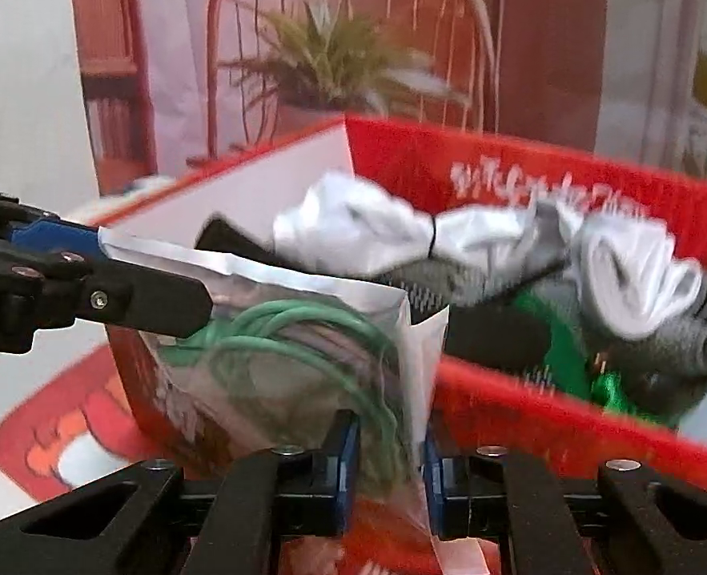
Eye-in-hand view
Of the two, the surface at x=566, y=195 and the surface at x=694, y=458, the farther is the surface at x=566, y=195.
From where the picture was taken, the surface at x=350, y=62 is about 27 inches away.
The distance from the camera to the surface at x=385, y=209 comes out to 13 inches.
The depth of the surface at x=36, y=274 is 5 inches.
The surface at x=644, y=62 is at a depth of 20 inches.
